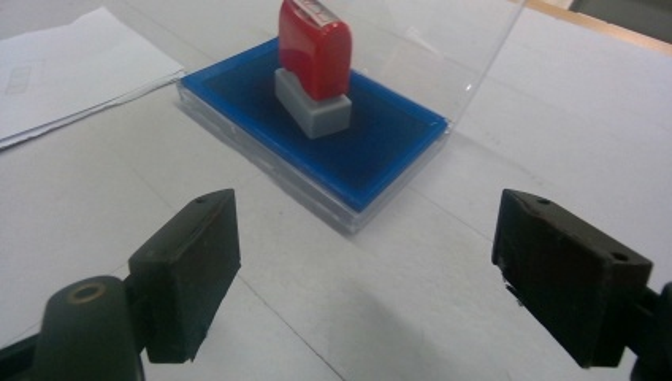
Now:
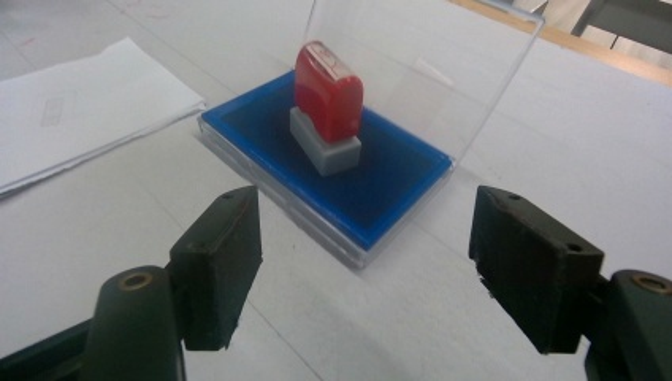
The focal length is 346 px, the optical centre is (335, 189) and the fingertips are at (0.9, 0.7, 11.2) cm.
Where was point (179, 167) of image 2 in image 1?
[158, 135]
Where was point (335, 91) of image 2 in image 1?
[320, 39]
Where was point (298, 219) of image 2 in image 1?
[285, 185]
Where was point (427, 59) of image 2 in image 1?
[417, 25]
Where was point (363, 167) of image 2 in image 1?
[354, 129]
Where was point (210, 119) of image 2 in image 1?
[190, 85]
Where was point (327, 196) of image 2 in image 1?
[316, 158]
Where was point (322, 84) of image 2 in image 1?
[307, 34]
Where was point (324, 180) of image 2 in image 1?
[312, 142]
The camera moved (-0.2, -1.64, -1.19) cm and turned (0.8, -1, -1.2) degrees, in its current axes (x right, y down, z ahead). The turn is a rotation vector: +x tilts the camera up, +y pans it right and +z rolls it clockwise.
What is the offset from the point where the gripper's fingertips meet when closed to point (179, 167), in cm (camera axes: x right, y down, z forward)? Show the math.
Same point in image 1: (158, 135)
Lens distortion: small
Corrected for the turn = (158, 135) rotated by (-0.8, 1, 1.2) degrees = (167, 137)
Parallax in y = 137 − 167 = -30 px
Pixels from centre = 137 − 189 = -52 px
Depth = (focal length × move down − pixels from centre × move ahead) / parallax = (346 × (-1.64) − (-52) × (-1.19)) / (-30) = (-567.44 − 61.88) / (-30) = -629.32 / (-30) = 21.0 cm
Right of the camera = (x − centre x) × depth / focal length = (179 − 335) × 21.0 / 346 = -9.5 cm
Down from the camera = (y − centre y) × depth / focal length = (167 − 189) × 21.0 / 346 = -1.3 cm
From the fingertips = (right, down, depth) − fingertips = (-9.5, -1.3, 21.0) − (0.9, 0.7, 11.2) = (-10.4, -2.0, 9.8) cm
Would closing now pinch that exact spot? no
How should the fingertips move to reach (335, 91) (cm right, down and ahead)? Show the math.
Same point in image 1: (320, 39)
Lens distortion: small
Corrected for the turn = (320, 39) rotated by (-0.8, 1, 1.2) degrees = (329, 45)
Parallax in y = 45 − 91 = -46 px
Pixels from centre = 45 − 189 = -144 px
Depth = (focal length × move down − pixels from centre × move ahead) / parallax = (346 × (-1.64) − (-144) × (-1.19)) / (-46) = (-567.44 − 171.36) / (-46) = -738.8 / (-46) = 16.1 cm
Right of the camera = (x − centre x) × depth / focal length = (335 − 335) × 16.1 / 346 = 0.0 cm
Down from the camera = (y − centre y) × depth / focal length = (91 − 189) × 16.1 / 346 = -4.6 cm
From the fingertips = (right, down, depth) − fingertips = (0.0, -4.6, 16.1) − (0.9, 0.7, 11.2) = (-0.9, -5.3, 4.9) cm
Would closing now pinch that exact spot? no
